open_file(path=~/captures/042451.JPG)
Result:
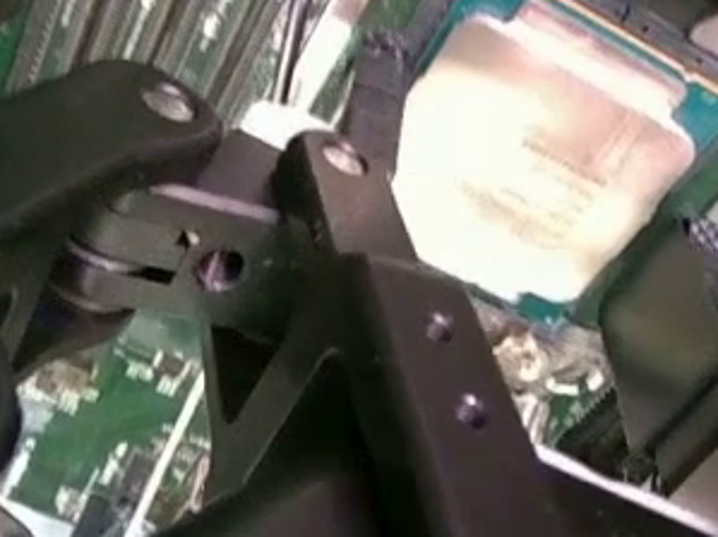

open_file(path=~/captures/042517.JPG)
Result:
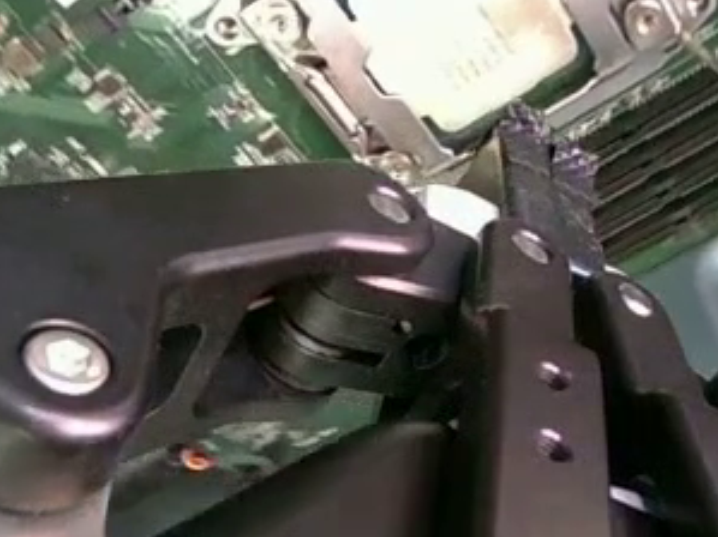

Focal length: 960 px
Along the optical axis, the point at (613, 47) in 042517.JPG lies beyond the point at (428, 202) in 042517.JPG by 3 inches.
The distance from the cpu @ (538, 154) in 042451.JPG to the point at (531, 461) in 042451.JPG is 3 inches.
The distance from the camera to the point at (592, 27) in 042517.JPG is 8 inches.
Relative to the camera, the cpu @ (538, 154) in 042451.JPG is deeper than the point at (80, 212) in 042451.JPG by 2 inches.
